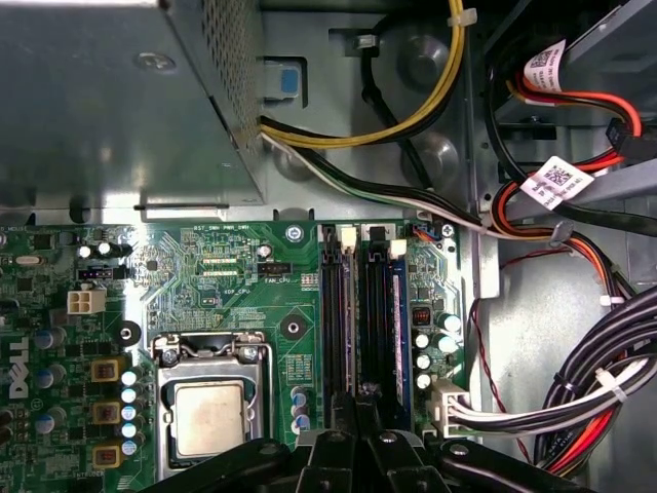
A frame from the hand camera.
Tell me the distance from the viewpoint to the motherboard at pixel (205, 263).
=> Roughly 18.6 centimeters.
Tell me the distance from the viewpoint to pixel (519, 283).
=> Roughly 21.2 centimeters.
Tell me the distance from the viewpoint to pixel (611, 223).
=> Roughly 13.2 centimeters.
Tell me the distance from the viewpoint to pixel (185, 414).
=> Roughly 17.7 centimeters.
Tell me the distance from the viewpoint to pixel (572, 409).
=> Roughly 14.1 centimeters.
